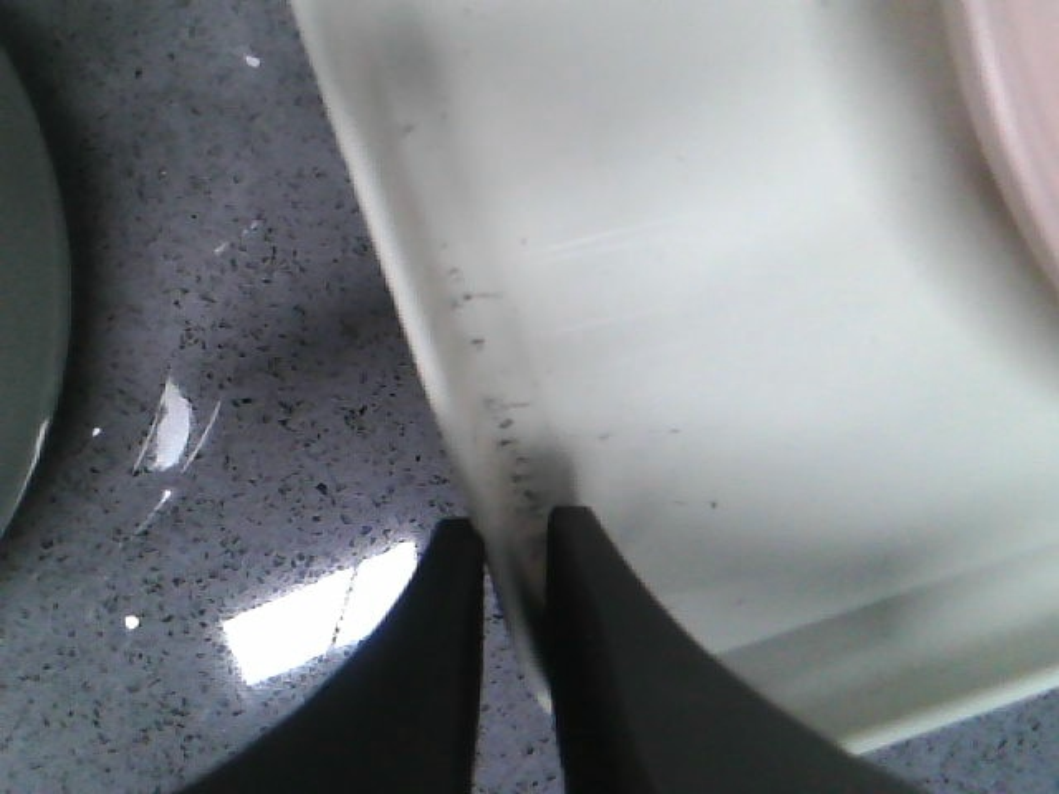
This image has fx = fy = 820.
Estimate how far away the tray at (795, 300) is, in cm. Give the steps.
Physical size: about 10.2 cm
Opposite edges: (439, 426), (1012, 224)
Apparent size = sqrt((1012 - 439)^2 + (426 - 224)^2) = 608 px
Depth = focal length * physical size / apparent size = 820 * 10.2 / 608 = 13.8 cm
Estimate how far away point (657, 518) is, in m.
0.14
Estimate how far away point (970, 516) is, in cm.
14.0
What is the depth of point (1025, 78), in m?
0.13
